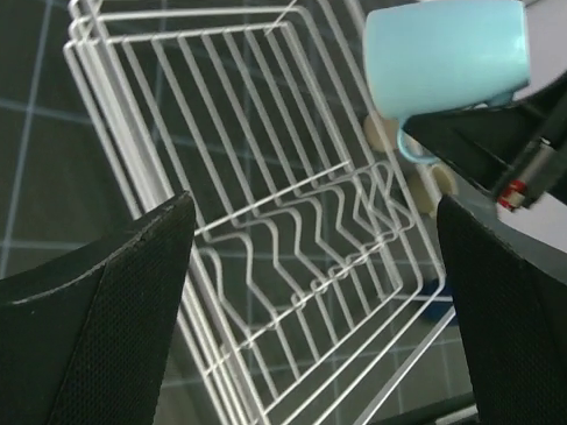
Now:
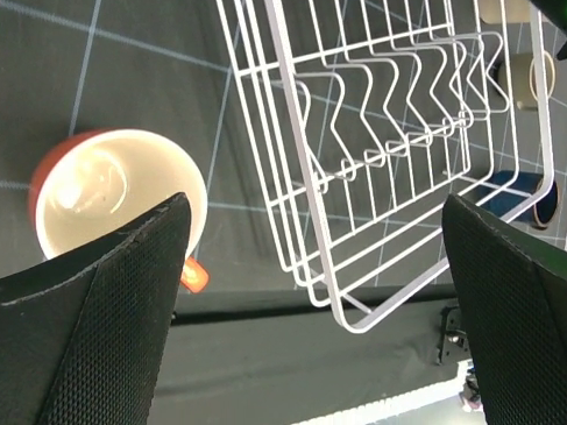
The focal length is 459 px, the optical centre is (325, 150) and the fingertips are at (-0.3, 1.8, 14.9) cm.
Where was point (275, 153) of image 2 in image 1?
[197, 320]
